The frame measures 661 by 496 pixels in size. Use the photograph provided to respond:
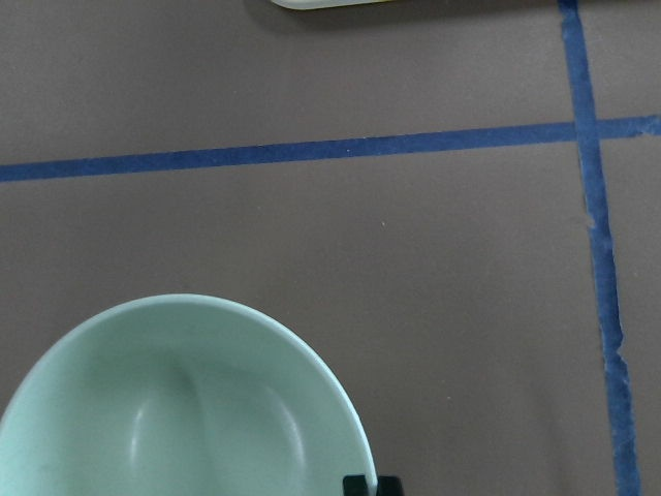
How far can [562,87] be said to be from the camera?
231 millimetres

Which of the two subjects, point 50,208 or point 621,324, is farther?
point 50,208

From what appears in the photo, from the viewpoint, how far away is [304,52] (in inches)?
10.00

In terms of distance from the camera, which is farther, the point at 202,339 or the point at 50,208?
the point at 50,208

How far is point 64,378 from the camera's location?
18.5 centimetres

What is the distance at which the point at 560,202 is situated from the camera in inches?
8.76

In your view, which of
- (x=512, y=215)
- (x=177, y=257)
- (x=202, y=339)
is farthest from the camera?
(x=177, y=257)

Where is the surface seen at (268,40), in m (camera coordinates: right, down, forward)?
(-0.034, -0.111, 0.258)

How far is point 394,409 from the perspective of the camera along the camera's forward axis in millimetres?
218

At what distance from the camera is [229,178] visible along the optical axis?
248 mm

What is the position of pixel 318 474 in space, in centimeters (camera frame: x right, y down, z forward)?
(-0.6, 9.6, 20.1)

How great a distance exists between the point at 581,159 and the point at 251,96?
16.8cm

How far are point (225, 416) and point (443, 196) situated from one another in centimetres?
14.3

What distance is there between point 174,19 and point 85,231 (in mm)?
129

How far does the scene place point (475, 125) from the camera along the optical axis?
0.234 m

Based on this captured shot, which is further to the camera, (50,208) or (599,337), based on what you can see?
(50,208)

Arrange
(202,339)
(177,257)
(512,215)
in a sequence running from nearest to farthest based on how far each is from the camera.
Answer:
(202,339) < (512,215) < (177,257)

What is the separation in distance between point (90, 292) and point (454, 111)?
20.8cm

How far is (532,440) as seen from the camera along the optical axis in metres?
0.207

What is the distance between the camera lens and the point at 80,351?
18.4cm

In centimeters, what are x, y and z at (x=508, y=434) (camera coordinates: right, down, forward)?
(7.7, 8.2, 20.9)

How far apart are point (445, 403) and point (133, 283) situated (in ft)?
0.539

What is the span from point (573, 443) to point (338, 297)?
0.395ft
